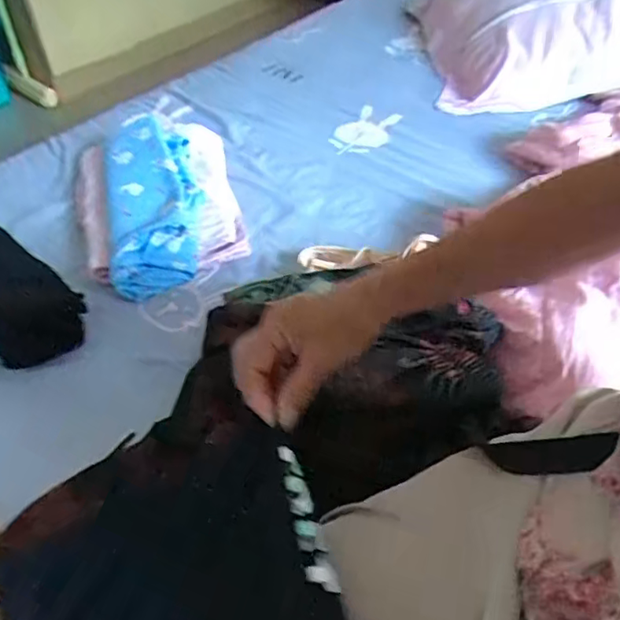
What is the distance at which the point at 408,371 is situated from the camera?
55.6 cm

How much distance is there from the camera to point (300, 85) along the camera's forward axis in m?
1.055

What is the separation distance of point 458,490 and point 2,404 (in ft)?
1.533

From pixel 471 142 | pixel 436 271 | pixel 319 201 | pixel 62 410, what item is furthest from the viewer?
pixel 471 142

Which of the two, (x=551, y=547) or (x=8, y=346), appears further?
(x=8, y=346)

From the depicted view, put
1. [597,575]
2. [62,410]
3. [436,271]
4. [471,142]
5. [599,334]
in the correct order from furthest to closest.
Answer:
[471,142]
[62,410]
[599,334]
[436,271]
[597,575]

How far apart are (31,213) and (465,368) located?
2.055 feet

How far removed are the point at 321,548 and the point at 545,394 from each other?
0.280 metres

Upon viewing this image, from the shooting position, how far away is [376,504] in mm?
445

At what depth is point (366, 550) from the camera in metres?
0.413

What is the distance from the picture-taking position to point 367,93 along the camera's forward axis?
1.150 m

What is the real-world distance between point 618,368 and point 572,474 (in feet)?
0.557

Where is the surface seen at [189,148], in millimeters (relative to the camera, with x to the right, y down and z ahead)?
(-169, -226, 821)

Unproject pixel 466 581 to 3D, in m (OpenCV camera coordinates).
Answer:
(0.103, 0.178, 0.387)

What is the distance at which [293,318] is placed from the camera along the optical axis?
42.8 centimetres

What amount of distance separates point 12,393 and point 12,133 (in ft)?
4.374

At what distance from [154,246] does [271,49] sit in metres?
0.624

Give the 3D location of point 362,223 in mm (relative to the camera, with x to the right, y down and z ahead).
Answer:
(71, -119, 803)

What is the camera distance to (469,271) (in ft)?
1.408

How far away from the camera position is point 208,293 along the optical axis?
711mm

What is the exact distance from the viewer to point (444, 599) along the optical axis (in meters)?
0.385

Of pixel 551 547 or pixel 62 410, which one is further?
pixel 62 410

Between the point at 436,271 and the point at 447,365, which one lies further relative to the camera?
the point at 447,365
